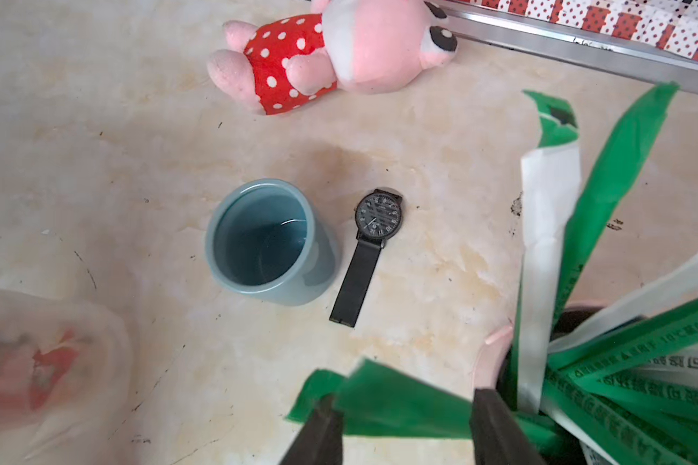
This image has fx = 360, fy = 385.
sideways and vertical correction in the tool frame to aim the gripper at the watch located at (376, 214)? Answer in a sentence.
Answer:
It's 2.5 cm left and 4.8 cm down in the gripper's frame.
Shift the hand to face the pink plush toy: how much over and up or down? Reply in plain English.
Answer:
2.9 cm left and 8.0 cm up in the gripper's own frame.
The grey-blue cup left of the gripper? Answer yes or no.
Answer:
yes
